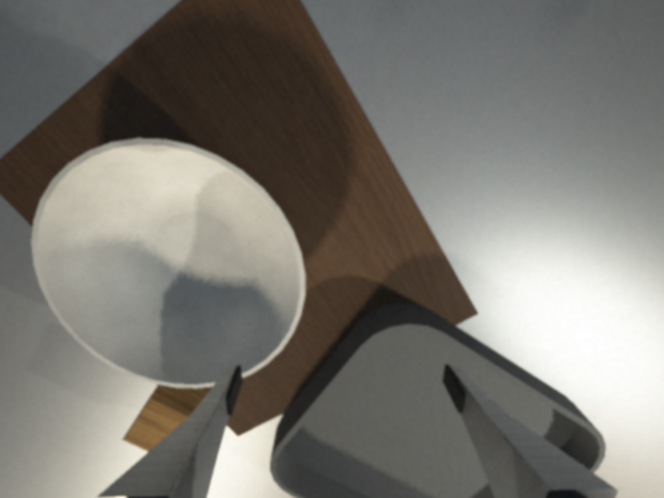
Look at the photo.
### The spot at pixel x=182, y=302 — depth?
236 mm

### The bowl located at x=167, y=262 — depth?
227 mm

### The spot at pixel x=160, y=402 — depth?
216 mm

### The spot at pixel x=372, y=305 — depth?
241 mm

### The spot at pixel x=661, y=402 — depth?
270 mm

